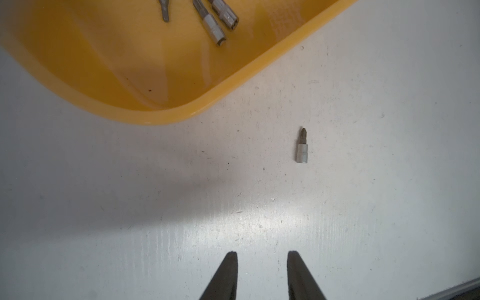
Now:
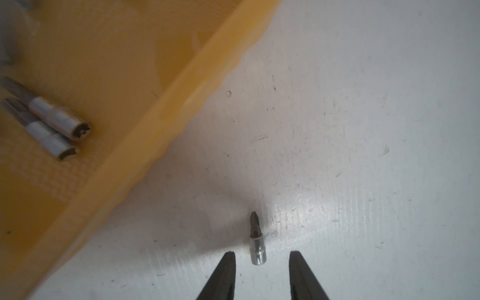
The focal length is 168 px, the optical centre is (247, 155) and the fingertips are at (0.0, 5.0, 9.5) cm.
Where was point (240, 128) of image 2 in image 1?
[304, 71]
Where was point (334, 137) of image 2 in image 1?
[355, 96]
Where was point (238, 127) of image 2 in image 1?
[303, 70]
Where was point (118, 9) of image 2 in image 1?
out of view
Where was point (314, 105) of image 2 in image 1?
[347, 72]
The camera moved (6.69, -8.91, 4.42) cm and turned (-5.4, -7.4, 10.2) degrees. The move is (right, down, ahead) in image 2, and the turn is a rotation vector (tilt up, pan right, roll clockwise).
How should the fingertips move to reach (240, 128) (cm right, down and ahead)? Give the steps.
Same point in image 1: (304, 71)
Lens distortion: small
Without the rotation = (304, 71) rotated by (5.4, 7.4, -10.2) degrees = (314, 33)
Shift in y = 33 - 128 = -95 px
Pixels from centre = 33 - 155 = -122 px
Depth = (focal length · move down - pixels from centre · move ahead) / shift = (168 · (-8.91) - (-122) · 4.42) / (-95) = (-1496.88 - (-539.24)) / (-95) = -957.64 / (-95) = 10.1 cm
Right of the camera = (x - centre x) · depth / focal length = (240 - 247) · 10.1 / 168 = -0.4 cm
Down from the camera = (y - centre y) · depth / focal length = (128 - 155) · 10.1 / 168 = -1.6 cm
Offset = (right, down, depth) - fingertips = (-0.4, -1.6, 10.1) - (0.0, 5.0, 9.5) = (-0.4, -6.6, 0.6) cm
Is that point where the fingertips would close? no
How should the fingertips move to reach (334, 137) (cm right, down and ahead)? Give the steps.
Same point in image 1: (355, 96)
Lens distortion: small
Without the rotation = (355, 96) rotated by (5.4, 7.4, -10.2) degrees = (379, 47)
Shift in y = 47 - 137 = -90 px
Pixels from centre = 47 - 155 = -108 px
Depth = (focal length · move down - pixels from centre · move ahead) / shift = (168 · (-8.91) - (-108) · 4.42) / (-90) = (-1496.88 - (-477.36)) / (-90) = -1019.52 / (-90) = 11.3 cm
Right of the camera = (x - centre x) · depth / focal length = (334 - 247) · 11.3 / 168 = 5.9 cm
Down from the camera = (y - centre y) · depth / focal length = (137 - 155) · 11.3 / 168 = -1.2 cm
Offset = (right, down, depth) - fingertips = (5.9, -1.2, 11.3) - (0.0, 5.0, 9.5) = (5.9, -6.2, 1.8) cm
Is that point where the fingertips would close? no
